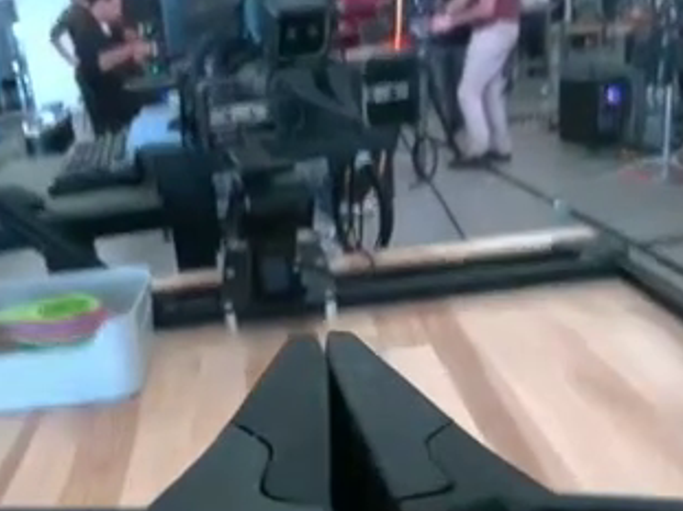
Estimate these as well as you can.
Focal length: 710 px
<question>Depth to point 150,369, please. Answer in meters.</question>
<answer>0.674 m</answer>
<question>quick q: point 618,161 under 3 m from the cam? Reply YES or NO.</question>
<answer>NO</answer>
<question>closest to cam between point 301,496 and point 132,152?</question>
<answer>Point 301,496</answer>
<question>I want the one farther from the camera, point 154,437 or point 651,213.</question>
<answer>Point 651,213</answer>
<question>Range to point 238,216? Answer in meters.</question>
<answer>0.779 m</answer>
